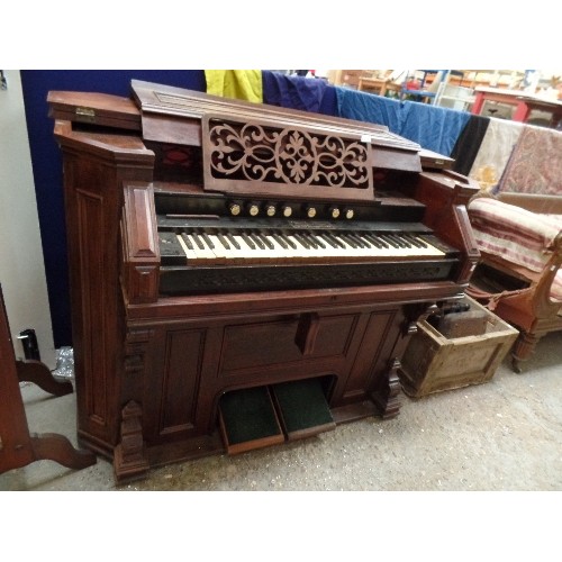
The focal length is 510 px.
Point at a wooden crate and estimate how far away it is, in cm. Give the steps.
Location: (454, 356)
Endpoints: (399, 377), (517, 332)
Size in pixels = sqrt((517 - 399)**2 + (377 - 332)**2) = 126 px
True size ~ 52.0 cm
Depth = focal length * true size / size in pixels = 510 * 52.0 / 126 = 210.5 cm
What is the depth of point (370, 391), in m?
1.968
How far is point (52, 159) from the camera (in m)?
1.649
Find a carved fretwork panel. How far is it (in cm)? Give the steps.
Location: (283, 161)
Endpoints: (205, 150), (371, 172)
Size in pixels = sqrt((371 - 205)**2 + (172 - 150)**2) = 167 px
True size ~ 47.2 cm
Depth = focal length * true size / size in pixels = 510 * 47.2 / 167 = 144.1 cm
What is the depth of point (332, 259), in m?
1.376
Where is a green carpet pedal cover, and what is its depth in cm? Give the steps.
Location: (248, 420)
Endpoints: (241, 390), (256, 447)
Size in pixels = sqrt((256 - 241)**2 + (447 - 390)**2) = 59 px
True size ~ 20.0 cm
Depth = focal length * true size / size in pixels = 510 * 20.0 / 59 = 172.9 cm
